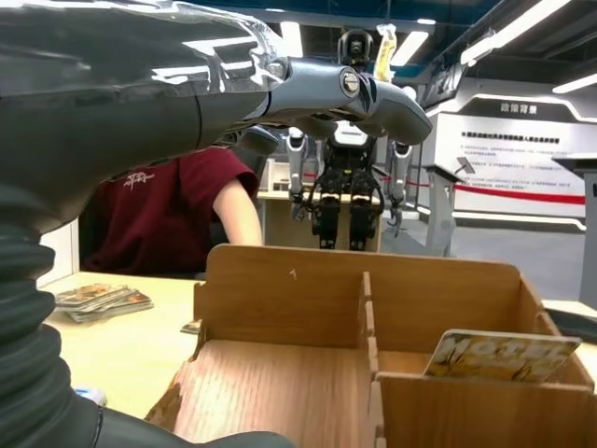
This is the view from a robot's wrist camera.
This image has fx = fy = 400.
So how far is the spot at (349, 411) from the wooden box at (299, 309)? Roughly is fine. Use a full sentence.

Measured point to point, the spot at (349, 411) and the wooden box at (299, 309) are 0.06 m apart.

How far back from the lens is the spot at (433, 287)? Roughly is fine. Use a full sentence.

Judging by eye, the spot at (433, 287) is 0.24 m from the camera.

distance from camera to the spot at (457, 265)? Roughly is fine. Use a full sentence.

Seen from the camera, the spot at (457, 265) lies at a depth of 0.23 m.

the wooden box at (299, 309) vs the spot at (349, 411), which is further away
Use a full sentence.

Measured from the camera, the farther of the wooden box at (299, 309) and the spot at (349, 411) is the wooden box at (299, 309).

